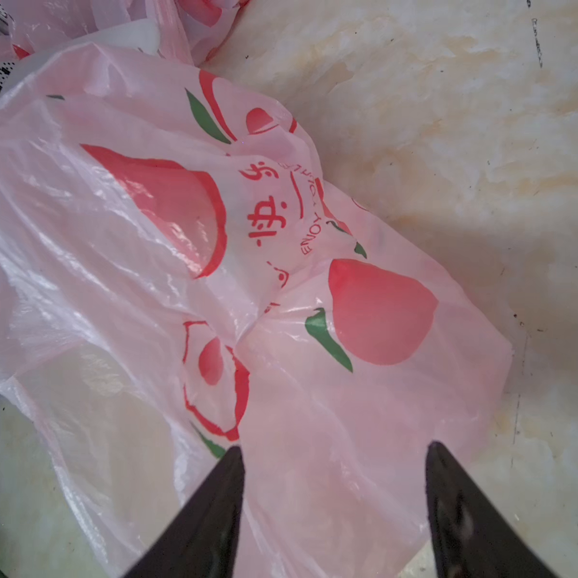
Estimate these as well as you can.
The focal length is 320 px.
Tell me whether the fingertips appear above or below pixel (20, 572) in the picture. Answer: In the picture, the fingertips are above pixel (20, 572).
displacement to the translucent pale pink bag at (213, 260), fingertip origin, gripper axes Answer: For the tool tip to get to the translucent pale pink bag at (213, 260), move it 4.4 cm to the left, 4.1 cm up and 5.2 cm forward.
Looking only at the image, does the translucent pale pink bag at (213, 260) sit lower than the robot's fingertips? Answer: No.
